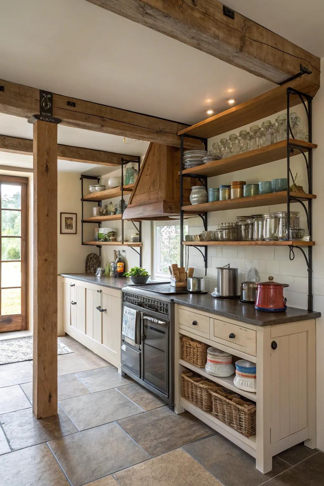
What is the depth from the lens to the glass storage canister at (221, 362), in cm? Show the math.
Opposite edges: (218, 349), (218, 377)
Real size across the view ≈ 20.6 cm
Size in pixels = 377 - 349 = 28 px
Focal length ≈ 350 px
Depth = focal length × real size / size in pixels = 350 × 20.6 / 28 = 257.5 cm
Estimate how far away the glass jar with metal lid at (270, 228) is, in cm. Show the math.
Opposite edges: (270, 213), (270, 240)
Real size across the view ≈ 20.2 cm
Size in pixels = 240 - 213 = 27 px
Depth = focal length × real size / size in pixels = 350 × 20.2 / 27 = 261.9 cm
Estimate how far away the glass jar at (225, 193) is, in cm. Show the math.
Opposite edges: (224, 184), (224, 200)
Real size across the view ≈ 13.3 cm
Size in pixels = 200 - 184 = 16 px
Depth = focal length × real size / size in pixels = 350 × 13.3 / 16 = 290.9 cm
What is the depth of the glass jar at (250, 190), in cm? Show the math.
Opposite edges: (243, 190), (259, 190)
Real size across the view ≈ 12.2 cm
Size in pixels = 259 - 243 = 16 px
Depth = focal length × real size / size in pixels = 350 × 12.2 / 16 = 266.9 cm
